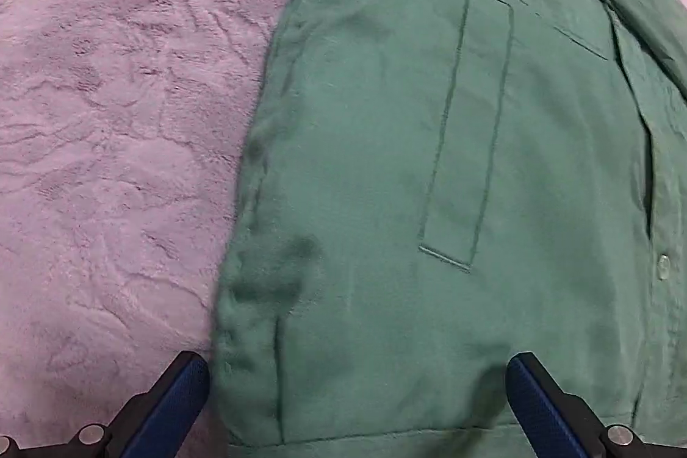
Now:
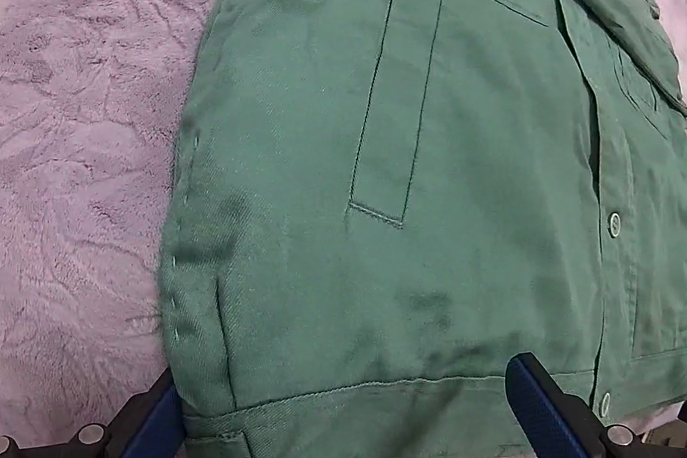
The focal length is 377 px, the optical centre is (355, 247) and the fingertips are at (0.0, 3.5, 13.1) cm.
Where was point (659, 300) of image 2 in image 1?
out of view
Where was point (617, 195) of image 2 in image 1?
[666, 237]
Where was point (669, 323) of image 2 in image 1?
out of view
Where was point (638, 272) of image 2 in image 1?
[681, 315]
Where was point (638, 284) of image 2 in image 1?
[679, 327]
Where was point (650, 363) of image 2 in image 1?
[682, 404]
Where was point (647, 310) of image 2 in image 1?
[685, 353]
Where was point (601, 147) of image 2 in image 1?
[655, 188]
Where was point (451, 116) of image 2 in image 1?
[519, 154]
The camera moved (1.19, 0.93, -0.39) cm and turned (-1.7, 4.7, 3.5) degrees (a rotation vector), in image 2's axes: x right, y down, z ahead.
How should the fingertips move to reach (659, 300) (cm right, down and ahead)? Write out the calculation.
Same point in image 1: out of view, so can't triangulate
Estimated depth ≈ 19.7 cm
Right of the camera ≈ 21.1 cm
Down from the camera ≈ 3.6 cm
Offset = (right, down, depth) − fingertips = (21.1, 3.6, 19.7) − (0.0, 3.5, 13.1) = (21.1, 0.1, 6.6) cm
Between the fingers? no
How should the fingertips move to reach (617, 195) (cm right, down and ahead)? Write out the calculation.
Same point in image 1: (666, 237)
Lens distortion: too large to triangulate
Estimated depth ≈ 17.9 cm
Right of the camera ≈ 15.2 cm
Down from the camera ≈ -3.0 cm
Offset = (right, down, depth) − fingertips = (15.2, -3.0, 17.9) − (0.0, 3.5, 13.1) = (15.2, -6.5, 4.8) cm
Between the fingers? no
